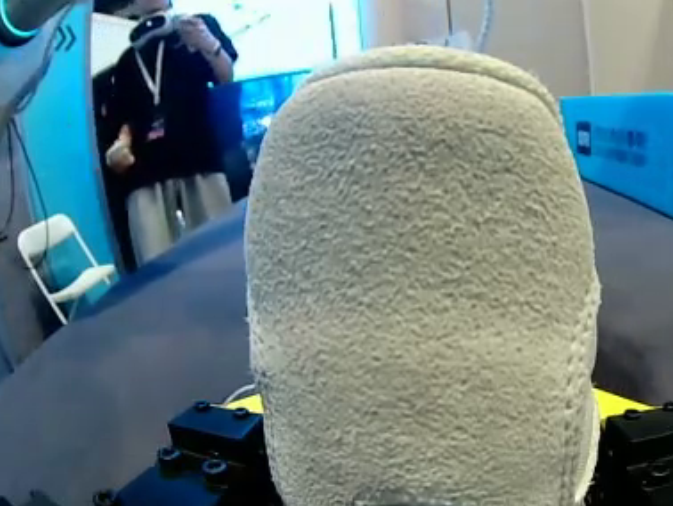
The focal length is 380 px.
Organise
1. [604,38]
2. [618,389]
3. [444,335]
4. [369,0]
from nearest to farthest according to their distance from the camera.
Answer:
[444,335]
[618,389]
[604,38]
[369,0]

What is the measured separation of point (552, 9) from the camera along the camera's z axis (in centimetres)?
130.8

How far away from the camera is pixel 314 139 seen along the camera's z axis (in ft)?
0.22

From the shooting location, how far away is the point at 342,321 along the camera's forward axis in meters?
0.06

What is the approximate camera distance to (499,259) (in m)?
0.06

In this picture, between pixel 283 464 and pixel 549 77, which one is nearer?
pixel 283 464

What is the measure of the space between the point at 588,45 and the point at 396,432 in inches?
76.44

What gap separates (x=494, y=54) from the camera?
1.53 metres

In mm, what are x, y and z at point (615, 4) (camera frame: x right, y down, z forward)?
(1282, -1288, 1174)

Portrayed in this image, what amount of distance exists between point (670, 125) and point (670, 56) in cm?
199.4

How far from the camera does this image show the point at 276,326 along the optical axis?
0.231ft

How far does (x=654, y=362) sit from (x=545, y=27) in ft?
6.14

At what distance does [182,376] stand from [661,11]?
2.49 m

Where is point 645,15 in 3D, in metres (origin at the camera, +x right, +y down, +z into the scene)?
(1.523, -1.317, 1.174)

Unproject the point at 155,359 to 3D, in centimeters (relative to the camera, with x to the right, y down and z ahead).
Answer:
(-12.7, 6.9, 22.7)

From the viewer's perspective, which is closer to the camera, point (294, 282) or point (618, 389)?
point (294, 282)

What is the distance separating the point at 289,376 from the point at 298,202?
0.105 ft

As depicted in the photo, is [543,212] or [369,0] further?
[369,0]

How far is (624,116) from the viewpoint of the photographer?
13.88 inches

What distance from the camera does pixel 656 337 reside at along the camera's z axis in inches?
5.51

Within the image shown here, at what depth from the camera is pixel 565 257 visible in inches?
2.27

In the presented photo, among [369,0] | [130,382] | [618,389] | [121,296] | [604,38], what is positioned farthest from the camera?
[369,0]

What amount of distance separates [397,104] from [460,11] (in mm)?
1962
